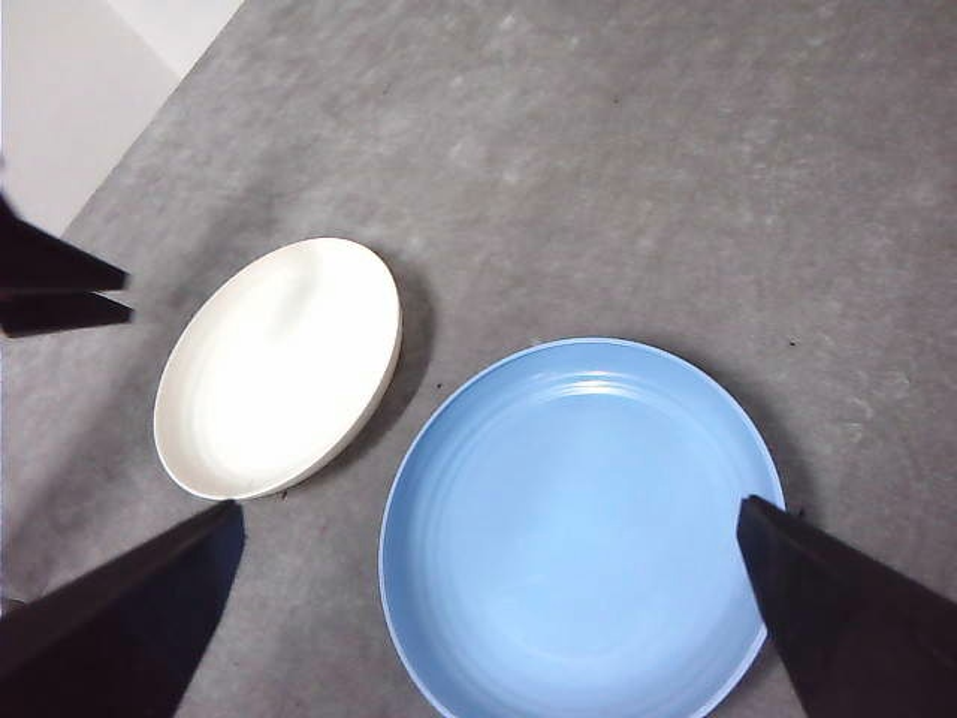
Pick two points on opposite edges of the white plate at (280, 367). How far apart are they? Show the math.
Actual span ~ 19.5 cm
Edge pixels: (184, 488), (373, 252)
Apparent span = sqrt((373 - 184)**2 + (488 - 252)**2) = 302 px
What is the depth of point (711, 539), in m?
0.309
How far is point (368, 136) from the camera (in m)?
0.579
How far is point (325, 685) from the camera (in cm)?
35.8
